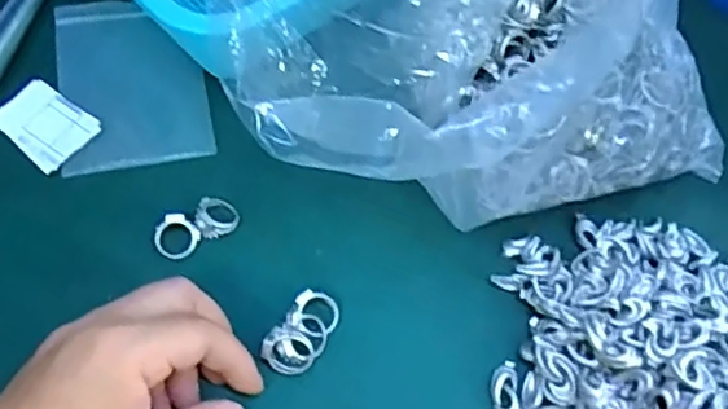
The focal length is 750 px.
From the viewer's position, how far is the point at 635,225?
403 mm

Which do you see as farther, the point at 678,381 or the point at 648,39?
the point at 648,39

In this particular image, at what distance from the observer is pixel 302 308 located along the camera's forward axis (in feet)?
1.171

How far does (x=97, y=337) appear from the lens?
0.956 feet

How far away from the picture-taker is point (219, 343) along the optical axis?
0.318 m

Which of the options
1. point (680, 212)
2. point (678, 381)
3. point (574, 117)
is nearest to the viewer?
point (678, 381)

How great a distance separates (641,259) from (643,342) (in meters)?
0.057

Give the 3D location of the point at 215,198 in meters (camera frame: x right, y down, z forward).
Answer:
(-0.077, -0.003, 0.390)

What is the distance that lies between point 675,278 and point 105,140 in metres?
0.303

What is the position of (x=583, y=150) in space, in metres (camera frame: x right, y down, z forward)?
(0.109, -0.027, 0.373)

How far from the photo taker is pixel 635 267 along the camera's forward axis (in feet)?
1.227

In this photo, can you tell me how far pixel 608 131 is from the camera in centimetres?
37.0

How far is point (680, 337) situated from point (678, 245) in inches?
2.76

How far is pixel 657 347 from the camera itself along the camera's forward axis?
1.109ft

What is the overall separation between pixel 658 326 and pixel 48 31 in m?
0.367

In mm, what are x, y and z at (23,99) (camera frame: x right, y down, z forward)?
(-187, -58, 415)

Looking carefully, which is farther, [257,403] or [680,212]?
[680,212]

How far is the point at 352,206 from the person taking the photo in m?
0.410

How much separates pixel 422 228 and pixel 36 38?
248 mm

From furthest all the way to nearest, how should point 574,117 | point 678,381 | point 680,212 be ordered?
point 680,212
point 574,117
point 678,381

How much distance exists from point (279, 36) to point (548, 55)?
13.6 cm

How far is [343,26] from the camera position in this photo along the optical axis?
0.374 meters

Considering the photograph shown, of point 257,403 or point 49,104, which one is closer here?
point 257,403
